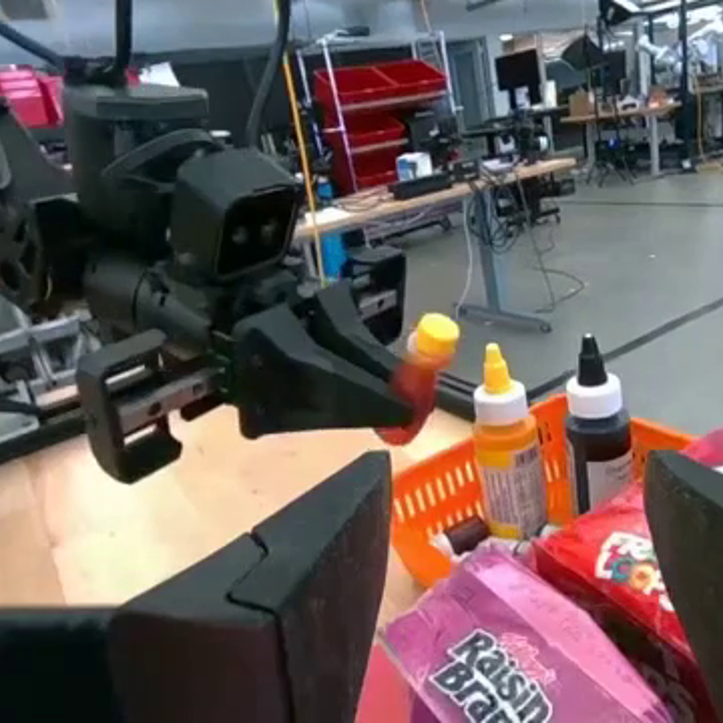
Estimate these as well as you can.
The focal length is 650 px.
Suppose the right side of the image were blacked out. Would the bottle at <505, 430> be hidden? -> yes
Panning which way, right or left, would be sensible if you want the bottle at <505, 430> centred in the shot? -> right
